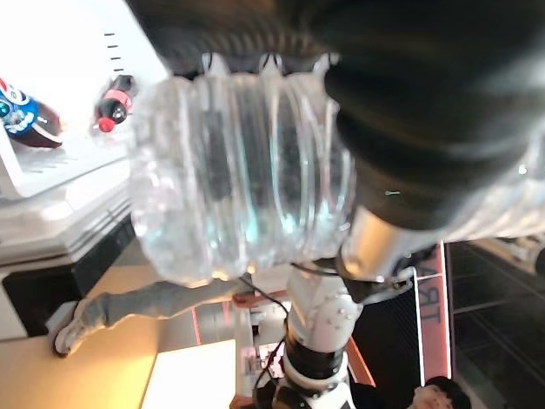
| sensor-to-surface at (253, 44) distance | 0.093 meters |
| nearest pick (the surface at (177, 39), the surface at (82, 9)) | the surface at (177, 39) |
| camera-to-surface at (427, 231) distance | 0.103 meters |
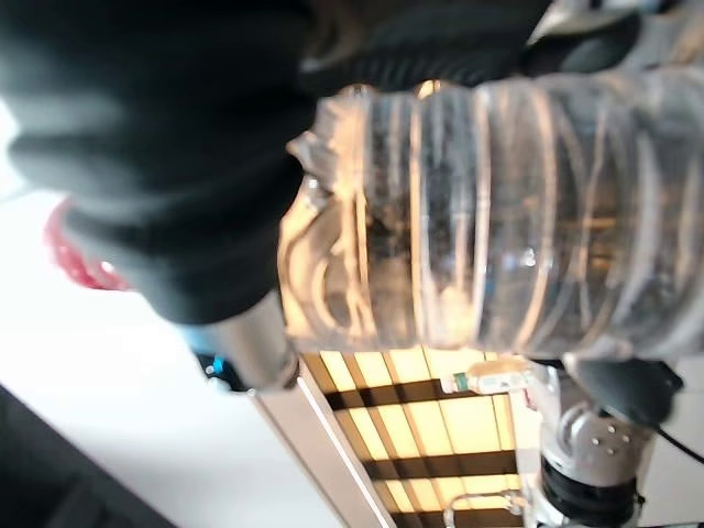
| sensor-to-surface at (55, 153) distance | 0.065 meters |
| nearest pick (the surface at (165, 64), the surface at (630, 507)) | the surface at (165, 64) |
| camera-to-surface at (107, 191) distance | 0.081 meters |
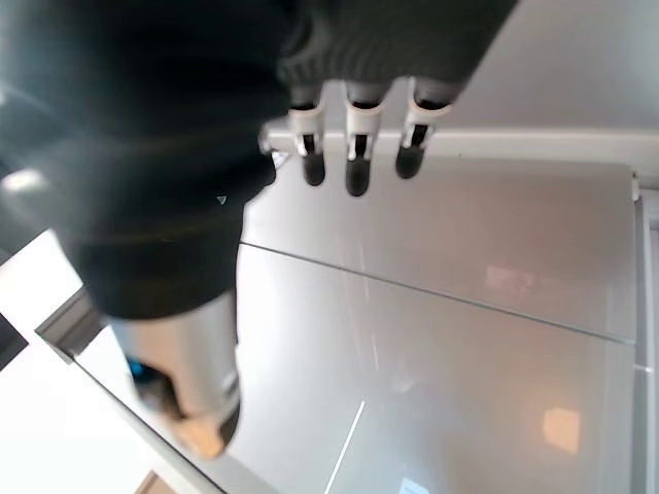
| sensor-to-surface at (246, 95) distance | 0.056 meters |
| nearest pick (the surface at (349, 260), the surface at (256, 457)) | the surface at (256, 457) |
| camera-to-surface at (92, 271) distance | 0.064 meters |
